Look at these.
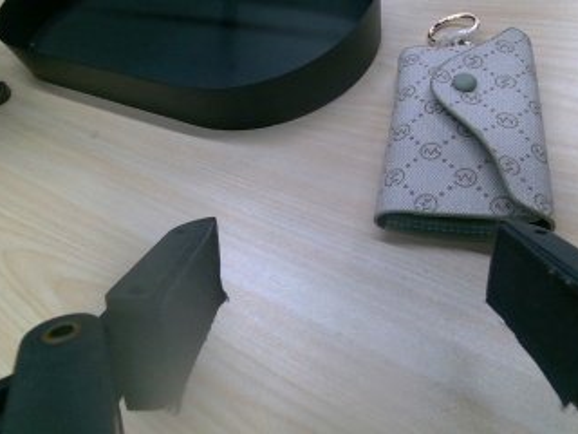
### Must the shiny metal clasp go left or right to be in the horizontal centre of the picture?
left

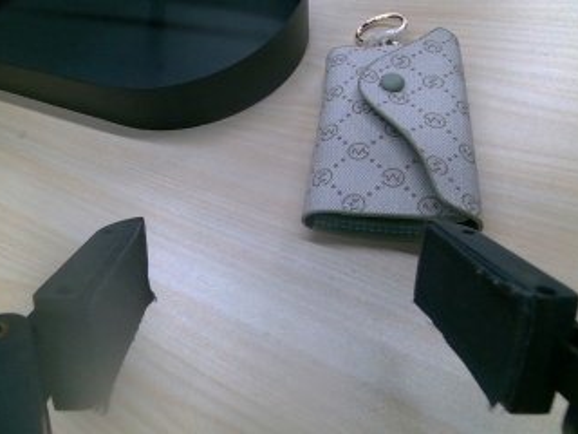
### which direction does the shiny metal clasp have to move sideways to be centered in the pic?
left

